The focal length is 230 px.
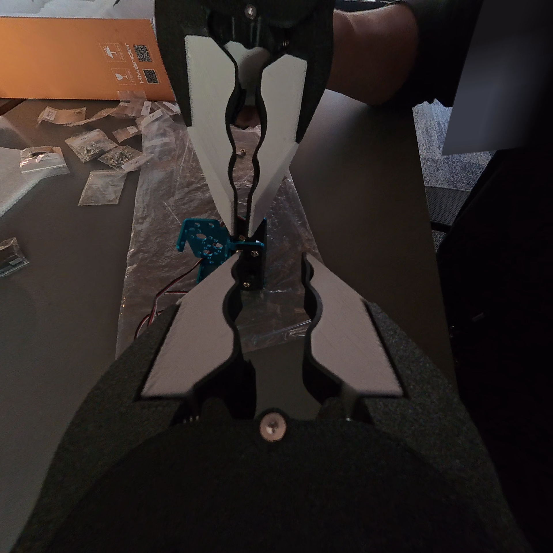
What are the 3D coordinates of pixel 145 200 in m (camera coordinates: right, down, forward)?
(-0.141, -0.082, 0.250)

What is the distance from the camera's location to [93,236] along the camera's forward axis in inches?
8.87

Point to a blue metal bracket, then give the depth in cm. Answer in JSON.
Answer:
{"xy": [206, 243], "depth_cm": 18.1}

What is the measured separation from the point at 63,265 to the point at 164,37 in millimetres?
198

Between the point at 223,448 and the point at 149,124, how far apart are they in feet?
1.243

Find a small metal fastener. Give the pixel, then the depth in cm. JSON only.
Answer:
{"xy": [242, 238], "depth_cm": 15.8}

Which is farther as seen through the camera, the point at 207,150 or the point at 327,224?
the point at 327,224

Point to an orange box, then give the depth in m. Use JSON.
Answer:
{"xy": [75, 60], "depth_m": 0.309}

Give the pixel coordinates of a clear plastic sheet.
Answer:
(167, 209)

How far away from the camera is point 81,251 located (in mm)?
216

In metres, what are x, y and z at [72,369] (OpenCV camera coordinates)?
(-0.146, 0.067, 0.166)

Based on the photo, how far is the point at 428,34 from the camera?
0.265 meters

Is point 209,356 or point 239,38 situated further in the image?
point 239,38

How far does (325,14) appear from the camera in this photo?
0.123 meters

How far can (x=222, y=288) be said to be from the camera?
10.1 centimetres

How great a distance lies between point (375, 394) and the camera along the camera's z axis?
0.062m

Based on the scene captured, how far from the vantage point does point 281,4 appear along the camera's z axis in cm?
11.6

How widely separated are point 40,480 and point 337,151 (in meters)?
0.398

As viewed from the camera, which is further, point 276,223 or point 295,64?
point 276,223

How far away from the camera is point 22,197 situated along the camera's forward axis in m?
0.249

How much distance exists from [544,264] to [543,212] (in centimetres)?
4.3

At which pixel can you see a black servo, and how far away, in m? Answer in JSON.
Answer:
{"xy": [251, 269], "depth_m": 0.169}
